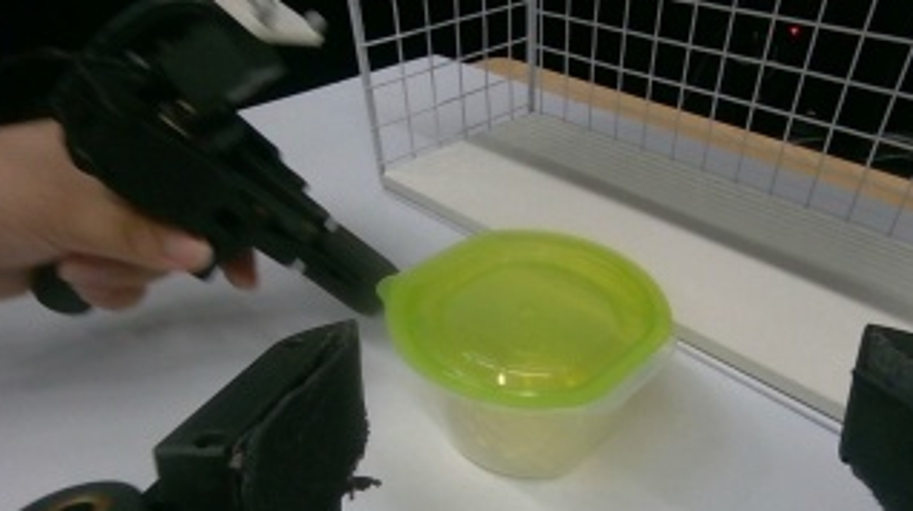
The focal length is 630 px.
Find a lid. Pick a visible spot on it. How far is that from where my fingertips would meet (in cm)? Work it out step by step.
Where the fingertips would meet: at (590, 377), depth ≈ 11.2 cm
Lid: at (526, 317), depth ≈ 24.4 cm
Ahead = object depth - fingertip depth = 24.4 - 11.2 = 13.2 cm
Right of the fingertips ≈ -1.4 cm
Down from the fingertips ≈ -1.4 cm
Straight-line distance = sqrt(ahead^2 + right^2 + down^2) = sqrt(13.2^2 + (-1.4)^2 + (-1.4)^2) = 13.3 cm
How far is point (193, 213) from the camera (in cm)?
23.8
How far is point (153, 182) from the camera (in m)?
0.230
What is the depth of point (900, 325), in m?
0.306
